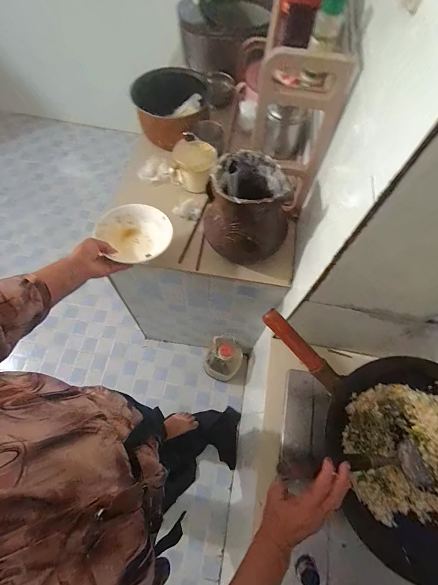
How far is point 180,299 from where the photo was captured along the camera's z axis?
0.911 meters

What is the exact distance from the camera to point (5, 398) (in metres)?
0.249

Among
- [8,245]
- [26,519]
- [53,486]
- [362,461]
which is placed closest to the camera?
[26,519]

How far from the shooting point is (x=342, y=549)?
61.0 centimetres

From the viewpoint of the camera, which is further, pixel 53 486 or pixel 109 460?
pixel 109 460

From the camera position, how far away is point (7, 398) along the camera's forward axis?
25.0 centimetres

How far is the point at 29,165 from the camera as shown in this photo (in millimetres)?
1760

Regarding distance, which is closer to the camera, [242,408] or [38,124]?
[242,408]

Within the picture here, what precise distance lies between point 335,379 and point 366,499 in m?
0.235

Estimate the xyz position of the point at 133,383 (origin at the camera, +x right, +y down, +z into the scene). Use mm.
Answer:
(-395, 421, 1343)

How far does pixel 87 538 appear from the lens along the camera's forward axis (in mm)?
227

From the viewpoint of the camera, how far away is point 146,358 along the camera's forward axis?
4.565 ft

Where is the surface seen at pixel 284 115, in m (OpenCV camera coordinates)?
(0.178, -0.480, 0.793)

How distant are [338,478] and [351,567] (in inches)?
14.05

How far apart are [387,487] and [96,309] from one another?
1.308 metres

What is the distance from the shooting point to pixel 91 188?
5.645 ft

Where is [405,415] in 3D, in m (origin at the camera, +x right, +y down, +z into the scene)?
(0.419, 0.275, 0.640)

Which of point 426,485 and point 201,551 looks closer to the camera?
point 426,485

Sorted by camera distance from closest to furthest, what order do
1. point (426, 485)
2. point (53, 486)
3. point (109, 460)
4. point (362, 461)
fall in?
point (53, 486)
point (109, 460)
point (362, 461)
point (426, 485)

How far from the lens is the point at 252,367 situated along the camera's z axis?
1321mm

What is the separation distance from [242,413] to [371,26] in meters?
1.269

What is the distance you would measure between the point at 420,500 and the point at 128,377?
3.726ft

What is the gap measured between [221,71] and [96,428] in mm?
1127
